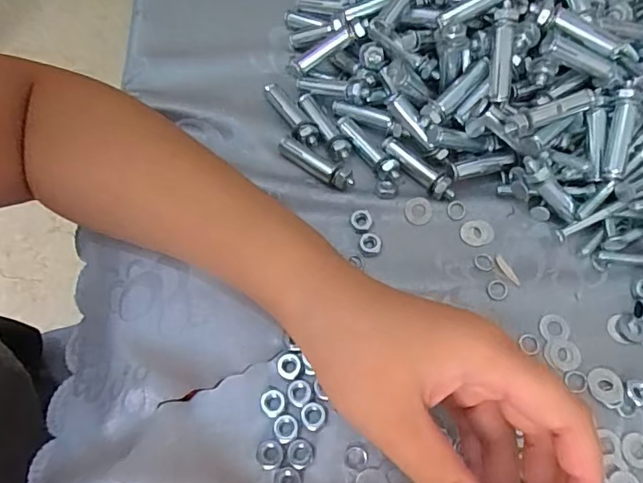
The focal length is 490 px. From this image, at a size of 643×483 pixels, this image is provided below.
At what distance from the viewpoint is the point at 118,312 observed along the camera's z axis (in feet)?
0.93

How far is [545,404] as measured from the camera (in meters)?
0.17

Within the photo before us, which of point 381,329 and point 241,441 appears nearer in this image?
point 381,329

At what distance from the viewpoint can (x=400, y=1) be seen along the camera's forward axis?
0.30 meters

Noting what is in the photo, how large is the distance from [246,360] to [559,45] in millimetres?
244

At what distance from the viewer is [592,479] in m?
0.17

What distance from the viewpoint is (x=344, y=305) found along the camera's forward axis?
0.20 metres

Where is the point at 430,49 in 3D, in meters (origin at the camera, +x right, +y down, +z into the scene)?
(0.068, -0.118, 0.303)

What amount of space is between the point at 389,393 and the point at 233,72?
254 millimetres

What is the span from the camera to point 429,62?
0.31 metres

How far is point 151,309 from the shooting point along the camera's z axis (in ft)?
0.92

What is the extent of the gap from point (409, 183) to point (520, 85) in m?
0.09

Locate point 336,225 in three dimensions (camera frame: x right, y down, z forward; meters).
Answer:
(0.009, -0.010, 0.299)

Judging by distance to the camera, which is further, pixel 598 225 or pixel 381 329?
pixel 598 225

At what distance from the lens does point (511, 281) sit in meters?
0.28

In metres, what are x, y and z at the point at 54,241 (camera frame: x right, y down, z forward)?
(-0.596, 0.001, 1.119)

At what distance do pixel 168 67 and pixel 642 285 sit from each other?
337mm

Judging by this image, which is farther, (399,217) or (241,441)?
(399,217)

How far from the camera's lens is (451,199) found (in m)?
0.30

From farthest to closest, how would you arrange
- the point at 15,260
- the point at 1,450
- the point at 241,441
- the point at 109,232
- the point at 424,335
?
the point at 15,260, the point at 1,450, the point at 109,232, the point at 241,441, the point at 424,335

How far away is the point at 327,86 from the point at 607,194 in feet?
0.60

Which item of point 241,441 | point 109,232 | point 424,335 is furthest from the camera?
point 109,232
